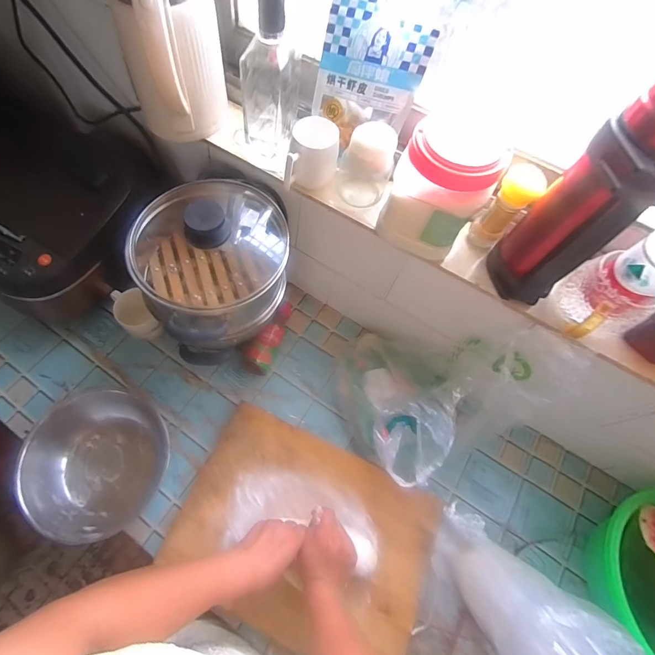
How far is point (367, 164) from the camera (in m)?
0.536
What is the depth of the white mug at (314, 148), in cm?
57.2
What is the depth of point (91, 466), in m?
0.596
